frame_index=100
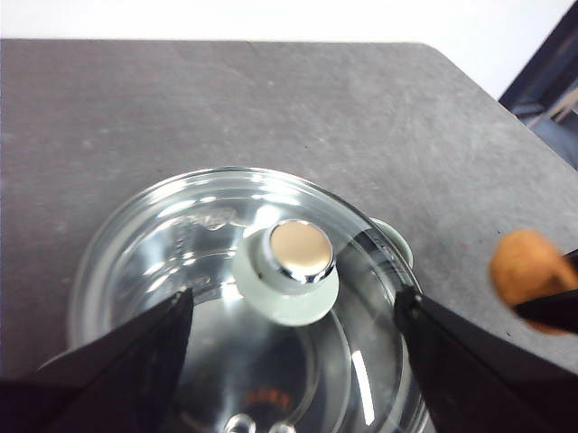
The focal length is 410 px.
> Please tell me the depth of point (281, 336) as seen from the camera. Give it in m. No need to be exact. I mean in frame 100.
0.38
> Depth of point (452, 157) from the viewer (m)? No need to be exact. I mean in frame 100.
0.73
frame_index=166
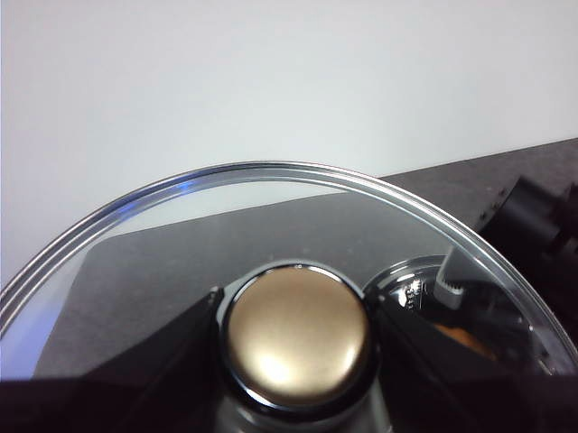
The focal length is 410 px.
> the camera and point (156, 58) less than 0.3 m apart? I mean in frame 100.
no
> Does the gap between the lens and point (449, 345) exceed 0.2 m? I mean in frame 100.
no
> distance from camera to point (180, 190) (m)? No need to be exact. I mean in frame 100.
0.32
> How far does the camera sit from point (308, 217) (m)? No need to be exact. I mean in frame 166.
0.83
